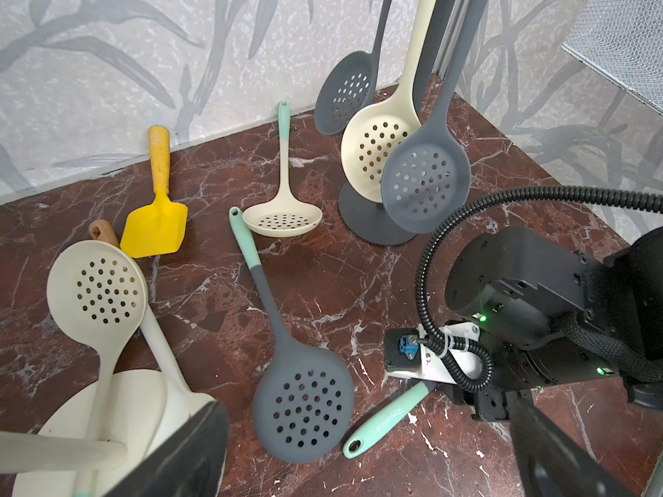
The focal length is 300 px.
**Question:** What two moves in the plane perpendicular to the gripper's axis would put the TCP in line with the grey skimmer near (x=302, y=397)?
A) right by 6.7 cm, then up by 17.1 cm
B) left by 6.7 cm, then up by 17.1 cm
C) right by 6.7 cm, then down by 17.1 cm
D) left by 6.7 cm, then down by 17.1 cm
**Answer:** D)

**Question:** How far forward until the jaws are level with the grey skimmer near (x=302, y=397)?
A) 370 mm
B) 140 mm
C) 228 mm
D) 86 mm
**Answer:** B)

